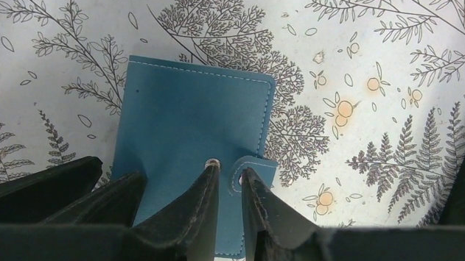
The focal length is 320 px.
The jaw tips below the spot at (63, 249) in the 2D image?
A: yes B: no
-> B
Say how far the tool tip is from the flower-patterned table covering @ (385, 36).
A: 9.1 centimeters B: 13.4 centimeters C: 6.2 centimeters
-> B
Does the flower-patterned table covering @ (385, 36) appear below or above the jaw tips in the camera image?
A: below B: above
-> B
